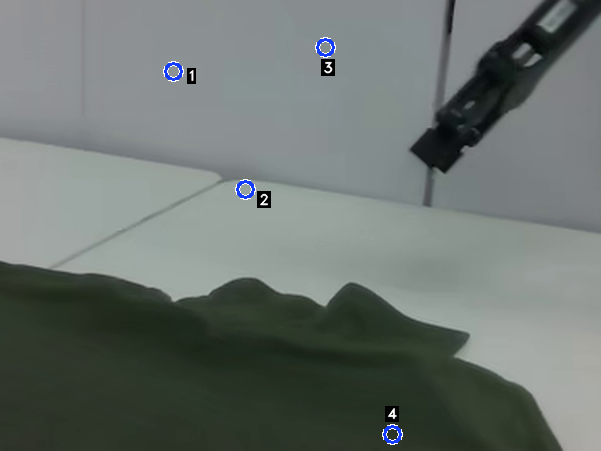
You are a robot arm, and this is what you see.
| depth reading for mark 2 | 92.4 centimeters |
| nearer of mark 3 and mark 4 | mark 4 |
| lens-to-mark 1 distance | 97.2 centimeters |
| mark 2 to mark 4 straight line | 46.3 centimeters |
